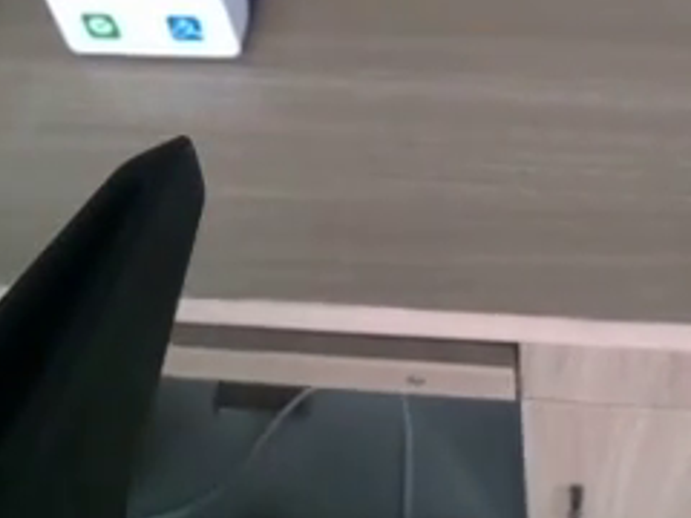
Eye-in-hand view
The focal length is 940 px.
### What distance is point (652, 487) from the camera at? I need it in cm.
Point (652, 487) sits about 67.6 cm away.

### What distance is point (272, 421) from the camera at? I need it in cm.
Point (272, 421) sits about 111.9 cm away.

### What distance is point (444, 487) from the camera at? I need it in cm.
Point (444, 487) sits about 105.0 cm away.

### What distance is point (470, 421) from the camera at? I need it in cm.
Point (470, 421) sits about 109.2 cm away.

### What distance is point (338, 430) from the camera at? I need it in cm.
Point (338, 430) sits about 109.9 cm away.

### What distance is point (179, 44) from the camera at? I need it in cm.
Point (179, 44) sits about 49.7 cm away.

